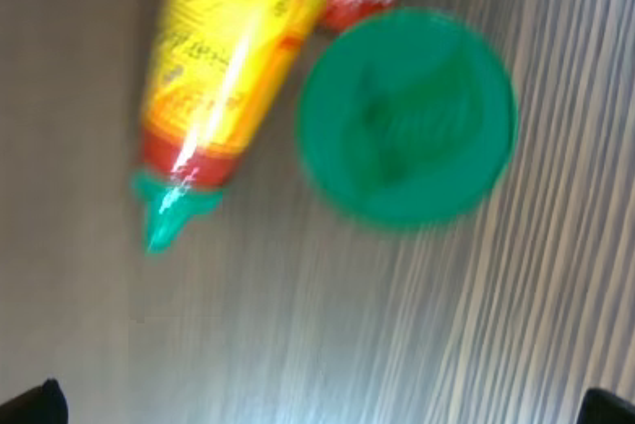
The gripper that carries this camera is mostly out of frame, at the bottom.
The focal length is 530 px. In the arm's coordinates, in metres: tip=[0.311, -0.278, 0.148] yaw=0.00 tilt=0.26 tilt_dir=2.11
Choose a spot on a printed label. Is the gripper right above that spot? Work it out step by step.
Printed label: at (241, 10)
Going straight down, the gripper lands at: (369, 226)
Offset right in the image ≈ -0.044 m
Offset up in the image ≈ 0.089 m
Image right, in the arm's axes = (cos(yaw), sin(yaw)) = (cos(0.00), sin(0.00)) = (1.000, 0.000)
Image up, in the arm's axes = (-sin(yaw), cos(yaw)) = (0.000, 1.000)
Move = offset right * image right + offset up * image up = -0.044 * (1.000, 0.000) + 0.089 * (0.000, 1.000) = (-0.044, 0.089) m
Goal = tip + move = (0.311, -0.278) + (-0.044, 0.089) = (0.267, -0.189) m
Length of the move = sqrt((-0.044)^2 + 0.089^2) = 0.099 m
Lined up (within 0.02 m)? 0.099 >= 0.02, so no
